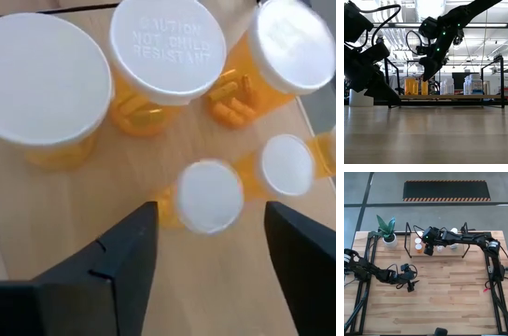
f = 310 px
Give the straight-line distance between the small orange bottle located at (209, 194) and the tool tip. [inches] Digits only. 0.4
